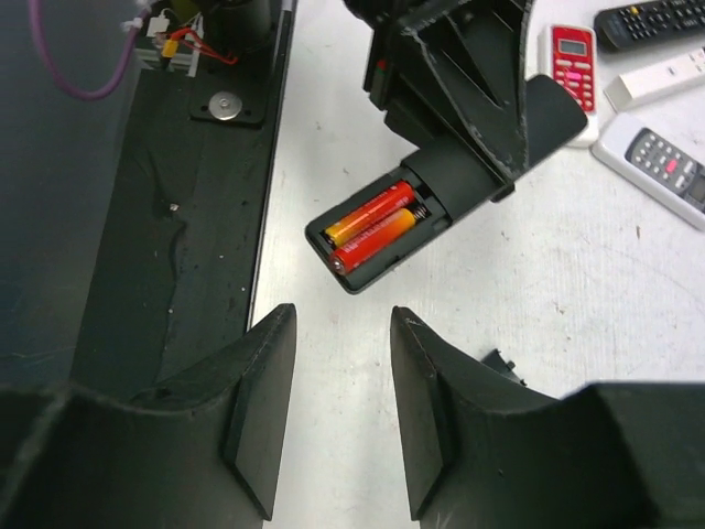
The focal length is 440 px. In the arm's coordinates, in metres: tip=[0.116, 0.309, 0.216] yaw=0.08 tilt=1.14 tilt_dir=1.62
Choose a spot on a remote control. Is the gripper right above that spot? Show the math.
Remote control: pixel (630, 148)
Where the gripper would land: (327, 356)
Gap right in the picture ≈ 0.283 m
Gap up in the picture ≈ 0.194 m
Picture right, in the arm's axes = (cos(yaw), sin(yaw)) = (cos(0.08), sin(0.08)) = (0.997, 0.080)
Picture up, in the arm's axes = (-sin(yaw), cos(yaw)) = (-0.080, 0.997)
Move = gap right * picture right + gap up * picture up = 0.283 * (0.997, 0.080) + 0.194 * (-0.080, 0.997) = (0.267, 0.216) m
Target = tip + move = (0.116, 0.309) + (0.267, 0.216) = (0.383, 0.525) m
Length of the move = sqrt(0.267^2 + 0.216^2) = 0.343 m
Lined up (within 0.02 m)? 0.343 >= 0.02, so no
